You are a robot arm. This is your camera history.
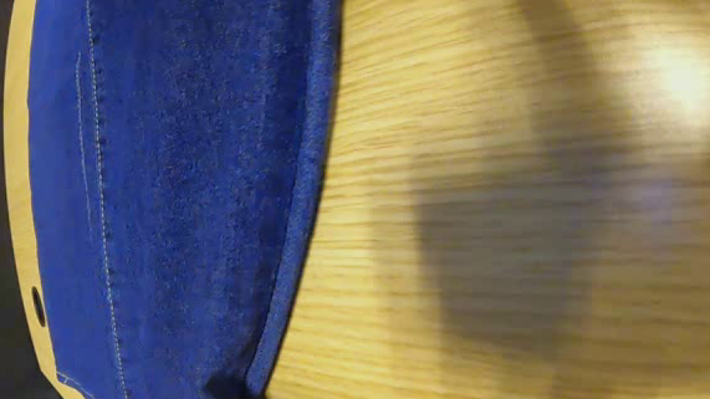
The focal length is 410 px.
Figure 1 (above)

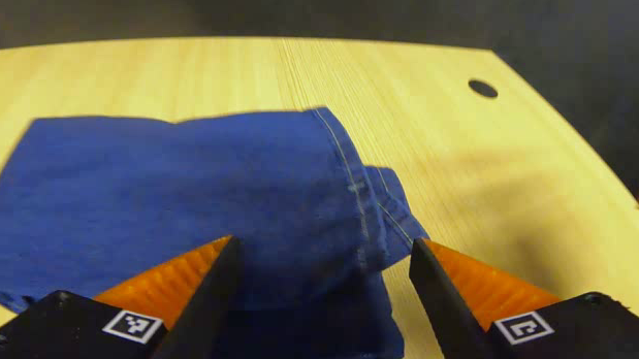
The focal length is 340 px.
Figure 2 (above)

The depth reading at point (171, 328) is 9cm.
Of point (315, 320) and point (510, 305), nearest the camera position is point (510, 305).
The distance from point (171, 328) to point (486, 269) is 12cm.
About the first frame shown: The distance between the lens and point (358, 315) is 10cm.
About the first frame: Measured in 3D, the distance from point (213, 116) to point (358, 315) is 7cm.
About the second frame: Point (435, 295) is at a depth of 12cm.
